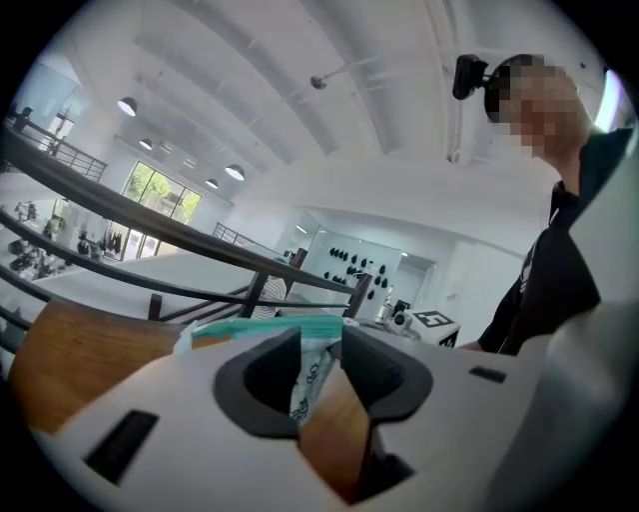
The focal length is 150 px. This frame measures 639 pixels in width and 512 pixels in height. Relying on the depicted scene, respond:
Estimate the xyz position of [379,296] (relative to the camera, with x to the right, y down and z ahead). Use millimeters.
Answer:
(1564, 1112, 3701)

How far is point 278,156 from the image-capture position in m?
3.991

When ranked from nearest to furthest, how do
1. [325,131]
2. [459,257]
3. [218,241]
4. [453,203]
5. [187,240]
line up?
1. [187,240]
2. [218,241]
3. [453,203]
4. [459,257]
5. [325,131]

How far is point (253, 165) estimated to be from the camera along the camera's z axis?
15.142 ft

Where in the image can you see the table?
(60, 350)

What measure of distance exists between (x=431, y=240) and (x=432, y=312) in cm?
399.5

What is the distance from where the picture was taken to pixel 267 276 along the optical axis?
731mm

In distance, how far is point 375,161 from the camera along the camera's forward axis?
2.587 m

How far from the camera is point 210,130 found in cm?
321.5

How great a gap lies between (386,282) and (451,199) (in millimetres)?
2562

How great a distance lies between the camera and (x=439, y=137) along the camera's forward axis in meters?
1.619

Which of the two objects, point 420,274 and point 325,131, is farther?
point 420,274

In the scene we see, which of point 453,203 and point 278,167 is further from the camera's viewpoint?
point 278,167

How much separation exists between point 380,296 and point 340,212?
241.2 centimetres

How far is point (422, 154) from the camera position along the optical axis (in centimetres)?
211.6

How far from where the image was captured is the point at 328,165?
3.278m

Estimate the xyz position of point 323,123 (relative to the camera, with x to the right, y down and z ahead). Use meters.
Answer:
(0.084, -2.749, 2.581)

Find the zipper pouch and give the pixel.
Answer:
(305,375)

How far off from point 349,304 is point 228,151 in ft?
20.020
